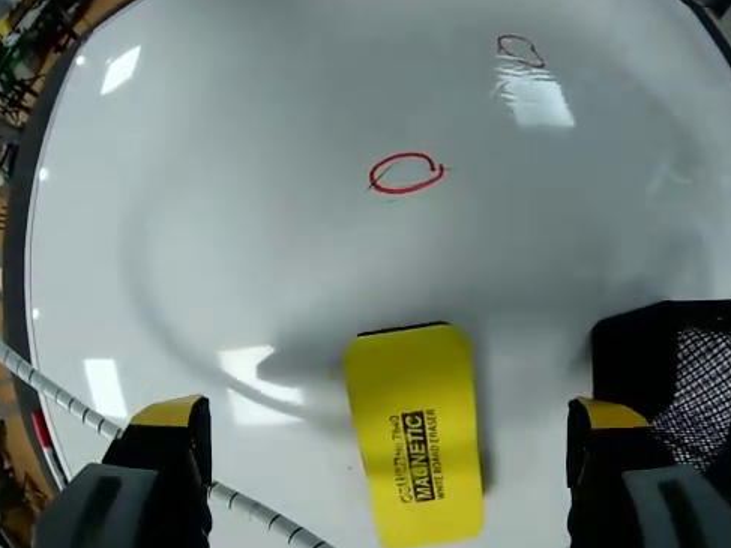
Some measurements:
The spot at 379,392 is 2.6 cm above the table.
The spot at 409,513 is 2.6 cm above the table.
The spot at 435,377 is 2.6 cm above the table.
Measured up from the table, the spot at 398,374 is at 2.6 cm.
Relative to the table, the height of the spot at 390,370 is 2.6 cm.
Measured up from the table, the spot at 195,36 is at 0.0 cm.
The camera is 14.4 cm above the table.
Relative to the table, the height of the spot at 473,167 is 0.0 cm.
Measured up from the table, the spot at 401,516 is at 2.6 cm.
